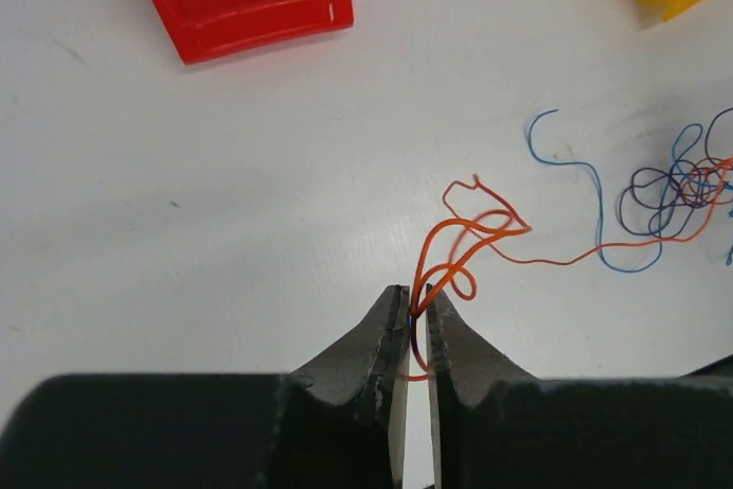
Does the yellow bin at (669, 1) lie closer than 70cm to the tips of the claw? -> yes
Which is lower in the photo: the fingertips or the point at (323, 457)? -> the point at (323, 457)
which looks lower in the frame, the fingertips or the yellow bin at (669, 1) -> the fingertips
